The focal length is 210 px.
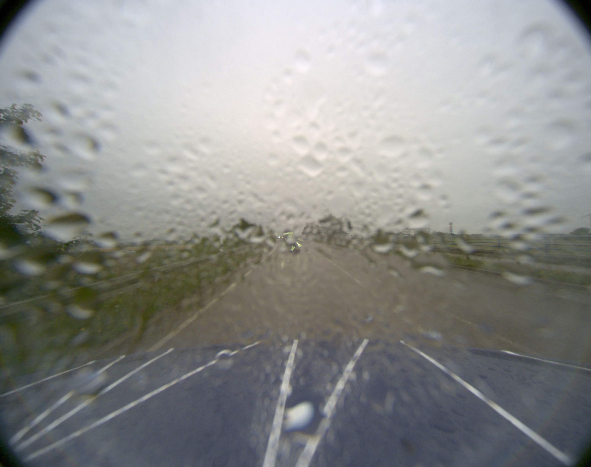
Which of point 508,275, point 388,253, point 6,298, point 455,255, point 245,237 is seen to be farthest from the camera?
point 245,237

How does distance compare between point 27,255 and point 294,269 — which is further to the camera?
point 294,269

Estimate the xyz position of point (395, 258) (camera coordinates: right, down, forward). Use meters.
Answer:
(6.49, 1.46, 13.64)

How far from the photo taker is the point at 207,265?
692cm

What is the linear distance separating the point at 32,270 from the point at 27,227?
3.44 ft

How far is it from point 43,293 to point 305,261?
31.4 ft

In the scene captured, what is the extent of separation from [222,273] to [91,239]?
4.00 metres

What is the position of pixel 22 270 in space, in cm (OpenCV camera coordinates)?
(-658, 83, 498)

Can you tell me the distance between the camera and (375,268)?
9344 mm

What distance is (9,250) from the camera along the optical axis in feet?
16.5

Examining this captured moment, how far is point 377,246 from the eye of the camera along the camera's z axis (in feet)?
63.9

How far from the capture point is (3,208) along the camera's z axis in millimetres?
3988

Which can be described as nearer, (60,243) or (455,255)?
(60,243)

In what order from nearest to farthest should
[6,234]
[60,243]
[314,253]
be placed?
[6,234]
[60,243]
[314,253]

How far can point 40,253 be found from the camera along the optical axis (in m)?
6.12

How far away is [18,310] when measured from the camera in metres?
4.48

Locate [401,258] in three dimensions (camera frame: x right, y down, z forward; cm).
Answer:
(656, 144, 1293)

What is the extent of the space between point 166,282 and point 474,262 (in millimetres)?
12060

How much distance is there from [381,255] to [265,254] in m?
8.84

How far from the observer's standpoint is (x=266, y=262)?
12.4 m

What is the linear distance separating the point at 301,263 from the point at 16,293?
9.43 metres

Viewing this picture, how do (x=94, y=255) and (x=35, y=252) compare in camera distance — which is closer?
(x=35, y=252)

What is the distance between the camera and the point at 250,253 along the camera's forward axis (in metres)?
14.8
